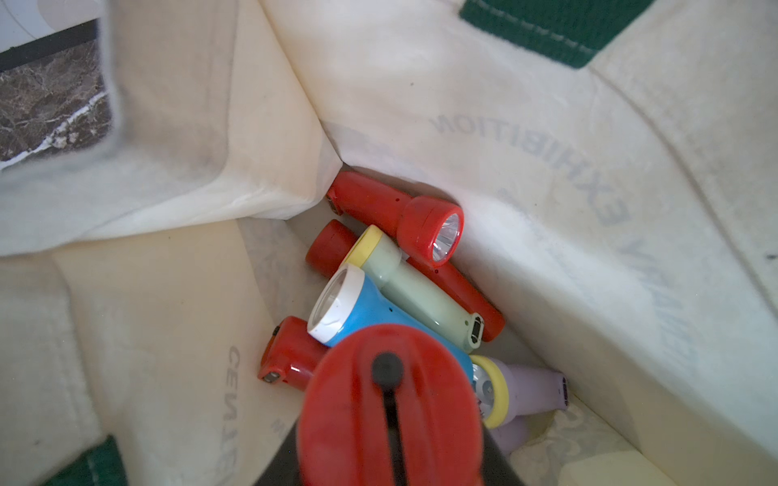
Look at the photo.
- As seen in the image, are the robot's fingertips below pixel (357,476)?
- Nope.
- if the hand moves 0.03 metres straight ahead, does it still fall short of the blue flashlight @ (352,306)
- yep
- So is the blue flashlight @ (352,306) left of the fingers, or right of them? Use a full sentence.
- The side of the gripper that the blue flashlight @ (352,306) is on is the left.
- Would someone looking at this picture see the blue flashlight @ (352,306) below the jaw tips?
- Nope.
